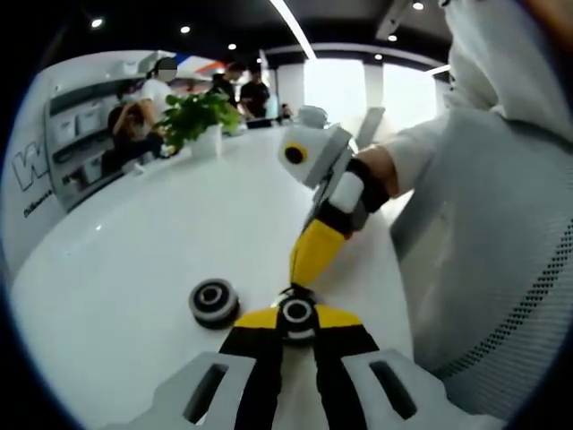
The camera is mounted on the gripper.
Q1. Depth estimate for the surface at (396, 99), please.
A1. 3.840 m

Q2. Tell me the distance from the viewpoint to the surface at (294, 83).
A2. 4.276 m

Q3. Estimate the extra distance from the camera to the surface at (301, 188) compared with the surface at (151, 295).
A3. 0.206 m

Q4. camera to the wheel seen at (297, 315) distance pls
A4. 0.125 m

